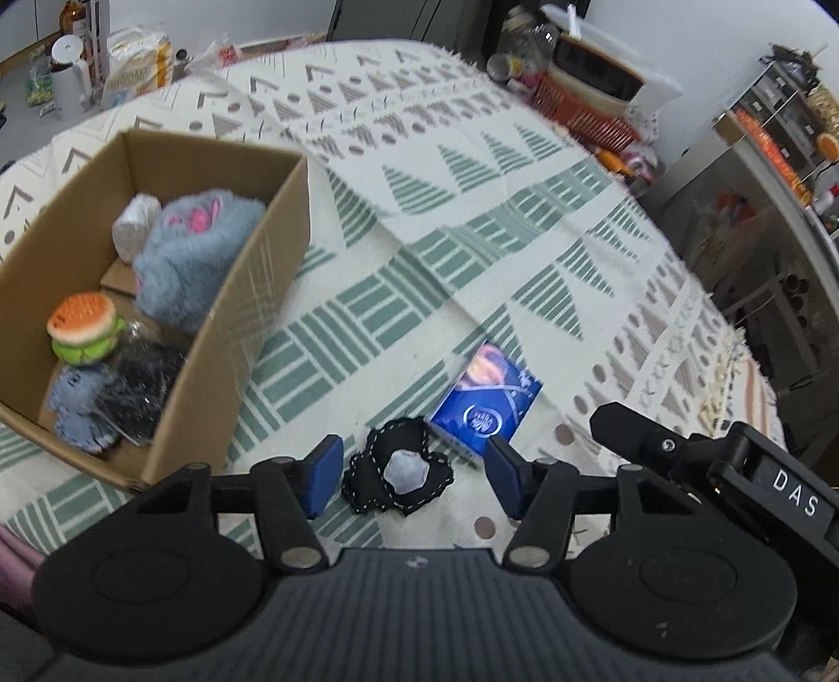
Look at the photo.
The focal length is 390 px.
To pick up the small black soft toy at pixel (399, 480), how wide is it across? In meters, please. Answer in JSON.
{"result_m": 0.056}
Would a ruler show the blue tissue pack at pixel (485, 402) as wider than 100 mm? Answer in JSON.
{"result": false}
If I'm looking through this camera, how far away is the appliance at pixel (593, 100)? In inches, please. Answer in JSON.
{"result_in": 18.4}
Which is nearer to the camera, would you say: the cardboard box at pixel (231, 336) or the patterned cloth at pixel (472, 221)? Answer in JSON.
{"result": "cardboard box"}
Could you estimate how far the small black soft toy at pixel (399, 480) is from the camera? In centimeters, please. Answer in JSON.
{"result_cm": 21.5}
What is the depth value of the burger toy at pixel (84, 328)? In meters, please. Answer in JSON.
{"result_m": 0.166}
